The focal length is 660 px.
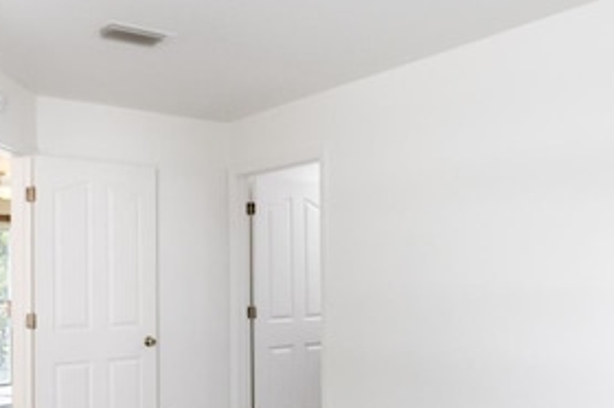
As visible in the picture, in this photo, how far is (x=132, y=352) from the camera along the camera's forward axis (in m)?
4.00

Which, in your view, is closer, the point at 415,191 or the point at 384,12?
the point at 384,12

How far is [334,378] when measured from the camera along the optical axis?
3881 millimetres

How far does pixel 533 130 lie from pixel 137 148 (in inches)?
92.7

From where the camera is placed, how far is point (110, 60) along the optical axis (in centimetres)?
330

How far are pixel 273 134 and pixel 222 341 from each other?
1469 mm

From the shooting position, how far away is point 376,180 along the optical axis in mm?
3794

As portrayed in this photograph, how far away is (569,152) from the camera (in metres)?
3.07

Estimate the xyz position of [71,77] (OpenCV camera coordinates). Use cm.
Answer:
(-131, -70, 356)

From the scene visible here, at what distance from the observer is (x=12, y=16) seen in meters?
2.69

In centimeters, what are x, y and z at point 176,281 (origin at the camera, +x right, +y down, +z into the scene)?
(-90, 53, 437)

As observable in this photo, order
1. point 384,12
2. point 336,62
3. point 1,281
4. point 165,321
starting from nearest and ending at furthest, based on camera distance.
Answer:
point 384,12 < point 336,62 < point 165,321 < point 1,281

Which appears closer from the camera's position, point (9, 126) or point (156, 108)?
point (9, 126)

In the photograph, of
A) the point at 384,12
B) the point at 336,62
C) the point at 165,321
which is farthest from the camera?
the point at 165,321

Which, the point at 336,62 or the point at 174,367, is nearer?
the point at 336,62

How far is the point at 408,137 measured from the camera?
367 cm

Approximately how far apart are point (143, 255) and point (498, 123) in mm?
2191

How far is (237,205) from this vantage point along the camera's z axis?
186 inches

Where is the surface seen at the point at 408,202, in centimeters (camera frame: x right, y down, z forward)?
(50, 1, 363)

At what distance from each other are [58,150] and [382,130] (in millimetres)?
1923

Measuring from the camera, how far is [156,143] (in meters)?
4.40

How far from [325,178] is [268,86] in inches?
25.0

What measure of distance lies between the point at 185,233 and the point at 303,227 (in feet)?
3.36
